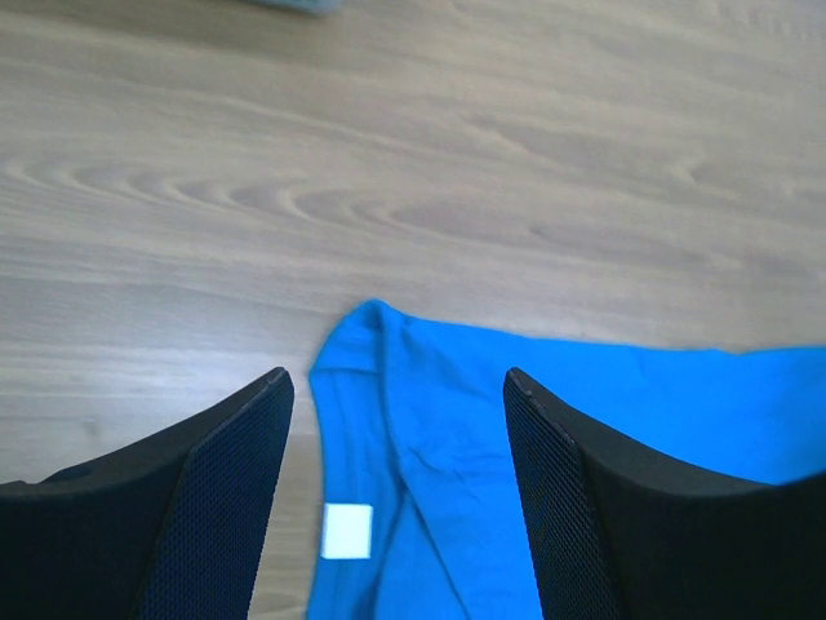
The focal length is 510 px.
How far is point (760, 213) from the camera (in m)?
0.403
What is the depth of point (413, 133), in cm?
32.5
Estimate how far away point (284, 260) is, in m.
0.282
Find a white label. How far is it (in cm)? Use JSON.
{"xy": [349, 522], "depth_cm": 25.8}
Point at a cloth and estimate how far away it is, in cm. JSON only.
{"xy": [405, 386], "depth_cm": 28.1}
